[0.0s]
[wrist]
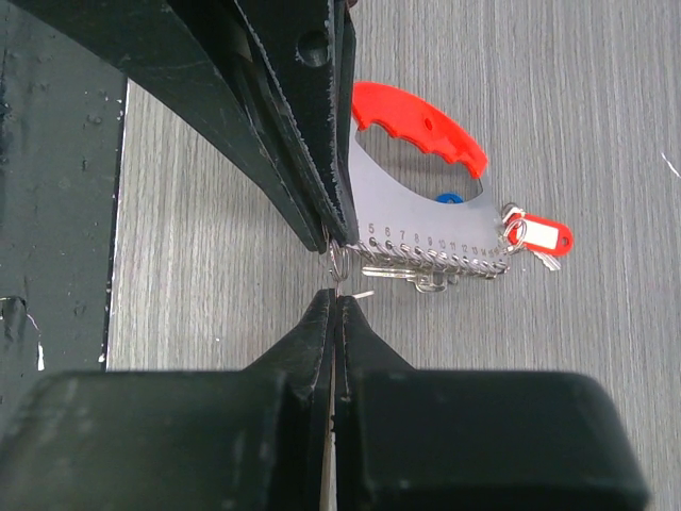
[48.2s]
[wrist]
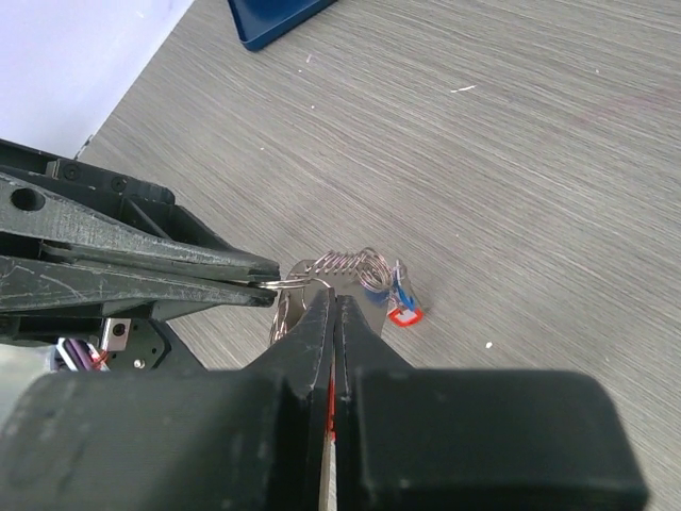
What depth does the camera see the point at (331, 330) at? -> 106mm.
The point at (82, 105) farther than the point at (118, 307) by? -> 440mm.
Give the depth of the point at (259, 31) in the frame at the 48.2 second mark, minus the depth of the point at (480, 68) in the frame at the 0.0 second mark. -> 236mm.
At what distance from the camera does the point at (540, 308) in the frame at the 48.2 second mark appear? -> 323mm.
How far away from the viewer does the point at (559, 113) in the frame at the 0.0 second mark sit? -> 289mm.
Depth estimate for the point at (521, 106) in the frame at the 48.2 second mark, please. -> 370mm.
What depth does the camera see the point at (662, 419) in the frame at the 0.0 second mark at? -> 281mm.
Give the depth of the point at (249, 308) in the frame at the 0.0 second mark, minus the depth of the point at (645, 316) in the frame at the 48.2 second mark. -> -58mm.
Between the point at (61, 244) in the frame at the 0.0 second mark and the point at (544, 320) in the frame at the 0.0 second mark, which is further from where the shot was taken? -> The point at (544, 320) in the frame at the 0.0 second mark.
